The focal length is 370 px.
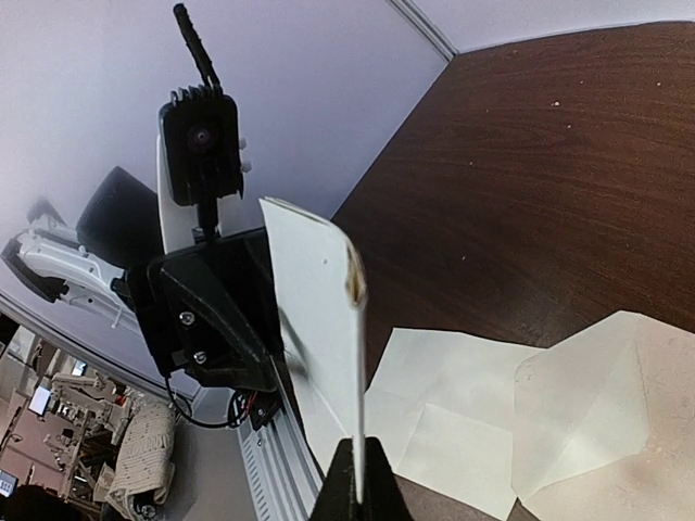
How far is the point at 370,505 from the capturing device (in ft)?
0.199

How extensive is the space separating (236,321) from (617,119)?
0.404 meters

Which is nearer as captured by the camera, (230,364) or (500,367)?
(230,364)

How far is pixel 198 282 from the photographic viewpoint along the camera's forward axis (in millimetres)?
146

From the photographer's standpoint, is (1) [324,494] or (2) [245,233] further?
(2) [245,233]

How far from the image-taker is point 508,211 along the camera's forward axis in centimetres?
36.9

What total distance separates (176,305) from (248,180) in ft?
1.831

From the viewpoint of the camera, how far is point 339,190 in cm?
75.1

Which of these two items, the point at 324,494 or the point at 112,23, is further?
the point at 112,23

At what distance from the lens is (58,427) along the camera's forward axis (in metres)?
2.678

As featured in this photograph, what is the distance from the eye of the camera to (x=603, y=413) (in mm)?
196

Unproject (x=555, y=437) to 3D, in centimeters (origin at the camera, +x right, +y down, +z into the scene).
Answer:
(14.4, 12.8, 21.4)

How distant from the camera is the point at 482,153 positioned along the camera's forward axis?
1.495ft

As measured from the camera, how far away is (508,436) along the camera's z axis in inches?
9.46

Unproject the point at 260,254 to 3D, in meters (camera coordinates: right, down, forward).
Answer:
(-0.044, -0.002, 0.173)

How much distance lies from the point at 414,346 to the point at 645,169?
0.289 m

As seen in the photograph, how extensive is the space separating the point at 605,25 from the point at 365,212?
19.73 inches
